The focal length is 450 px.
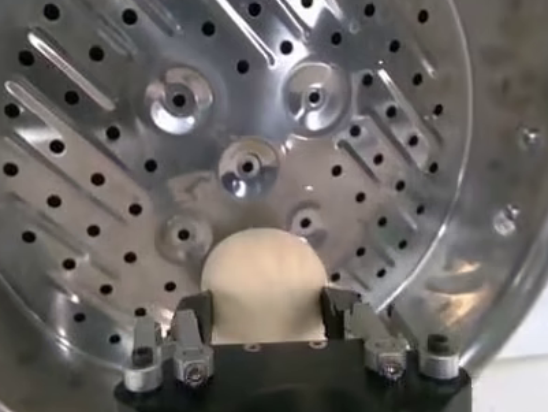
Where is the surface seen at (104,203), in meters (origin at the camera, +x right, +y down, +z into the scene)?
(-0.086, -0.001, 0.224)

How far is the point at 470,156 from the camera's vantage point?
0.282 meters

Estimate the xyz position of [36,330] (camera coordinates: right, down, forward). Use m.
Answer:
(-0.124, 0.065, 0.227)

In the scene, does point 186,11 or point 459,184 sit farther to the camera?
point 459,184

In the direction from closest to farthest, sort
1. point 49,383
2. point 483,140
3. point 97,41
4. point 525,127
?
1. point 97,41
2. point 49,383
3. point 525,127
4. point 483,140

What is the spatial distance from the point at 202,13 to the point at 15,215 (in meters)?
0.132

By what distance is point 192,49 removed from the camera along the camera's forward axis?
21.1 centimetres

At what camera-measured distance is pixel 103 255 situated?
23.4cm

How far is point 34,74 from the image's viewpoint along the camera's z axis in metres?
0.192

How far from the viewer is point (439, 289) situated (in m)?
0.285

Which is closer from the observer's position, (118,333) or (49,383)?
(49,383)

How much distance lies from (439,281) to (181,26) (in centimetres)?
21.3

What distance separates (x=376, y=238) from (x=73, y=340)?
0.191 metres

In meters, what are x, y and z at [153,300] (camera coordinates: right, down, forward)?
(-0.070, 0.054, 0.258)

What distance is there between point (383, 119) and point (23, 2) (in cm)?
18.8

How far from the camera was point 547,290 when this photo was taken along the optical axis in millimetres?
583

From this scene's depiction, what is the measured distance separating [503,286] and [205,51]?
199 millimetres

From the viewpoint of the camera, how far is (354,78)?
0.244 metres

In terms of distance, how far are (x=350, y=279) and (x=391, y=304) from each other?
0.038 meters

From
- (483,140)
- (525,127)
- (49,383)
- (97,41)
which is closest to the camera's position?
(97,41)

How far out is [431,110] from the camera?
26.8 centimetres

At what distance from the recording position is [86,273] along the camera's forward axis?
23.5 cm
